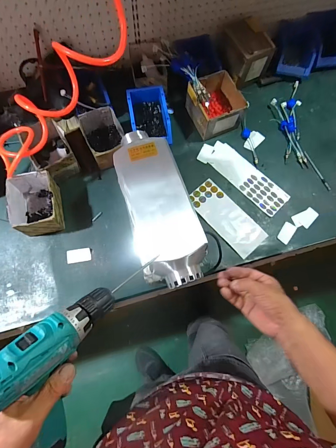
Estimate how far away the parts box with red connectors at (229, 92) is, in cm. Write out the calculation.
Endpoints: (201, 77), (227, 131)
True size ≈ 18.8 cm
Apparent size = √((227 − 201)² + (131 − 77)²) = 60 px
Focal length ≈ 270 px
Distance from the camera = focal length × true size ÷ apparent size = 270 × 18.8 ÷ 60 = 84.6 cm
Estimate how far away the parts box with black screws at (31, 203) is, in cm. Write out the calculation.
Endpoints: (35, 171), (35, 236)
True size ≈ 17.9 cm
Apparent size = 236 − 171 = 65 px
Distance from the camera = focal length × true size ÷ apparent size = 270 × 17.9 ÷ 65 = 74.4 cm
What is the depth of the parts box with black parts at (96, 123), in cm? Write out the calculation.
Endpoints: (85, 112), (112, 167)
True size ≈ 18.4 cm
Apparent size = √((112 − 85)² + (167 − 112)²) = 61 px
Distance from the camera = focal length × true size ÷ apparent size = 270 × 18.4 ÷ 61 = 81.4 cm
